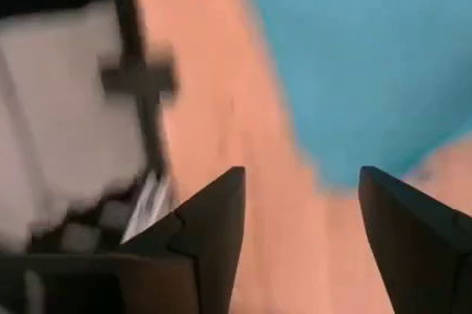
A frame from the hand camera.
the blue cloth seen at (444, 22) lateral displacement from the fingertips	right 52 mm
estimated depth of the blue cloth	129 mm
Tool tip up/down in camera frame to the blue cloth	up
